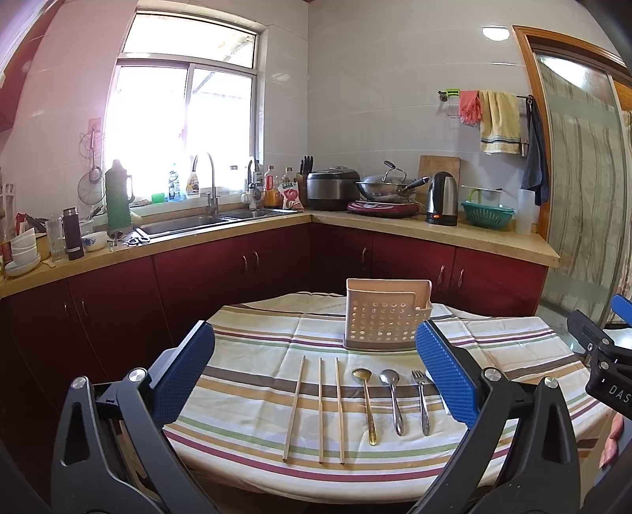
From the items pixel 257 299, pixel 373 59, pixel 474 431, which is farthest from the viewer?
pixel 373 59

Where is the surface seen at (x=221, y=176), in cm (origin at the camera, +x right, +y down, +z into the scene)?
(-64.3, -52.9, 150.3)

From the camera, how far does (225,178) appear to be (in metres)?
1.528

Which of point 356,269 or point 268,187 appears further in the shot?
point 268,187

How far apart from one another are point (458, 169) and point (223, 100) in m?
1.605

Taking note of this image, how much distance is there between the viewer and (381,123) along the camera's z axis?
1.423 metres

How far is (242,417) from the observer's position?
1.046 feet

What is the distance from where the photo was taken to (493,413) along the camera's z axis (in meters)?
0.045

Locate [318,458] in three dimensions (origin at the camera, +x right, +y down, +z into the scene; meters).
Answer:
(0.003, 0.285, 0.253)

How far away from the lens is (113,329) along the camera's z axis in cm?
58.7

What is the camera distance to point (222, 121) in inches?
56.14

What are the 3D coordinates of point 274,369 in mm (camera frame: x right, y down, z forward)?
(-83, 228, 442)

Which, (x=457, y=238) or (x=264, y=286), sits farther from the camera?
(x=264, y=286)

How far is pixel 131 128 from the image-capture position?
0.985 meters

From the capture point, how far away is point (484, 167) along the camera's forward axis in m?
1.055

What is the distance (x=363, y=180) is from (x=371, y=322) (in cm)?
91.1

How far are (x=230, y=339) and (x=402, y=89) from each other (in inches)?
65.06

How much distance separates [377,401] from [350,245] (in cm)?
81.7

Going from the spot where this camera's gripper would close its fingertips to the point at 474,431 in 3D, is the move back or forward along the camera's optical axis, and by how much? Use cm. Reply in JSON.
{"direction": "back", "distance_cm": 8.9}

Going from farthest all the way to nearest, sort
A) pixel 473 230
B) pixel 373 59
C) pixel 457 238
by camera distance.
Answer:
pixel 373 59 > pixel 473 230 > pixel 457 238

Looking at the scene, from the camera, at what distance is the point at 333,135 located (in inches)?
67.20

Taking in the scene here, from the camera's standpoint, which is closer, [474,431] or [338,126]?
[474,431]

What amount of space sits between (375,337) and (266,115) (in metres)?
1.679

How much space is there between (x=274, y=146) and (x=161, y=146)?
32.53 inches

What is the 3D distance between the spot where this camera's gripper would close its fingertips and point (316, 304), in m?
0.615

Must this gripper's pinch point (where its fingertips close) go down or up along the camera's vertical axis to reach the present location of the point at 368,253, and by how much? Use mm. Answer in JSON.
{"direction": "up", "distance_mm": 41}

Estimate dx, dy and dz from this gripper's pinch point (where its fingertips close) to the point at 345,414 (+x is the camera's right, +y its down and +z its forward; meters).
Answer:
(0.049, 0.225, 0.203)
